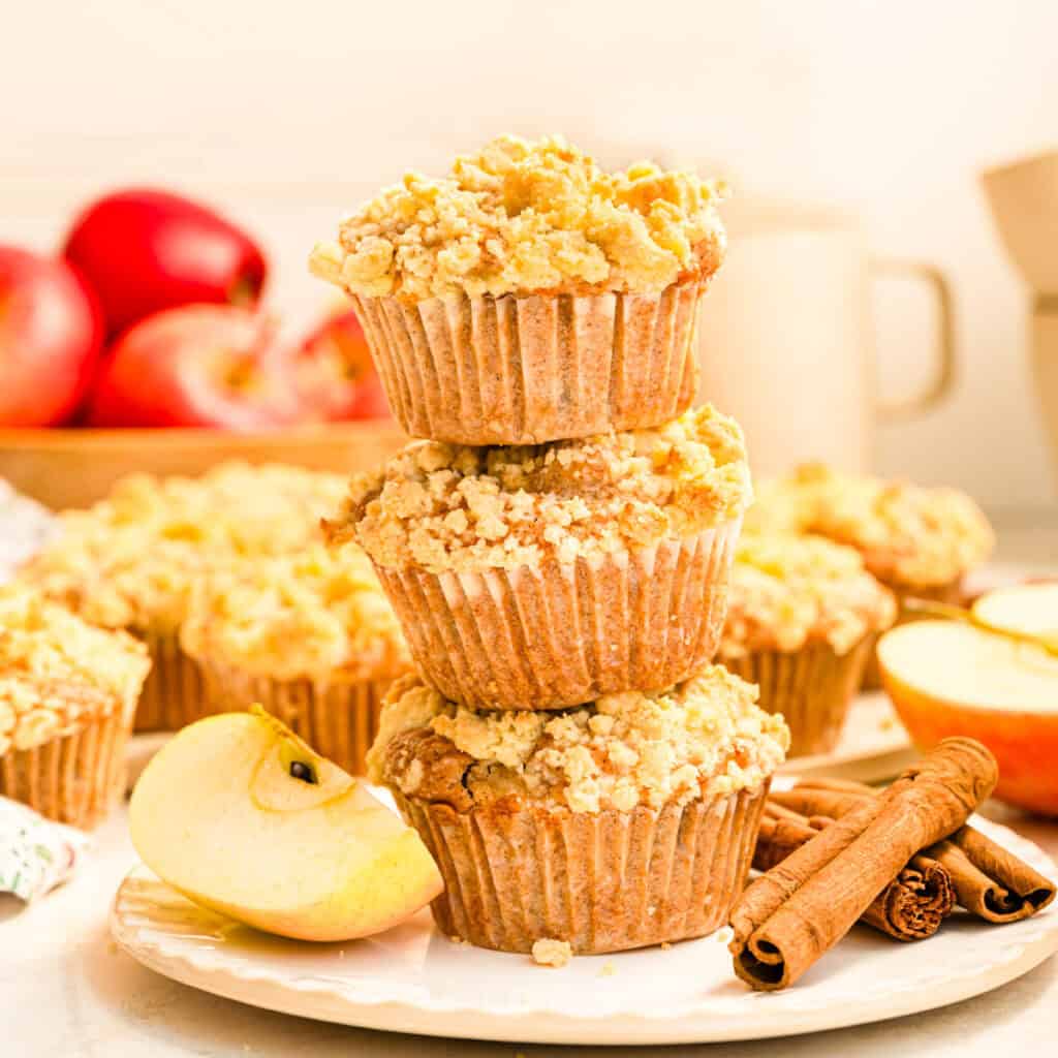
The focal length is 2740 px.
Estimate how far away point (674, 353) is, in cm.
53.5
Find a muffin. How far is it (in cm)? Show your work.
Location: (558, 559)
Endpoints: (383, 581), (736, 536)
Size in pixels = sqrt((736 - 383)**2 + (581 - 536)**2) = 356 px
Physical size ~ 7.0 cm
Distance = focal length * physical size / size in pixels = 2740 * 7.0 / 356 = 53.9 cm
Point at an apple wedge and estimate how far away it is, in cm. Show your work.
Location: (275, 833)
Endpoints: (144, 772), (428, 902)
Size in pixels = sqrt((428 - 144)**2 + (902 - 772)**2) = 312 px
Physical size ~ 6.1 cm
Distance = focal length * physical size / size in pixels = 2740 * 6.1 / 312 = 53.6 cm
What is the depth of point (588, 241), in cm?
51.7
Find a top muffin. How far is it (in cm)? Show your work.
Location: (527, 228)
Endpoints: (314, 251), (714, 216)
Size in pixels = sqrt((714 - 314)**2 + (251 - 216)**2) = 402 px
Physical size ~ 7.6 cm
Distance = focal length * physical size / size in pixels = 2740 * 7.6 / 402 = 51.8 cm
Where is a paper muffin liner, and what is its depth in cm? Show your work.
Location: (587, 870)
Endpoints: (441, 873), (749, 864)
Size in pixels = sqrt((749 - 441)**2 + (873 - 864)**2) = 308 px
Physical size ~ 6.1 cm
Distance = focal length * physical size / size in pixels = 2740 * 6.1 / 308 = 54.3 cm
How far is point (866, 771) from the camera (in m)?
0.66
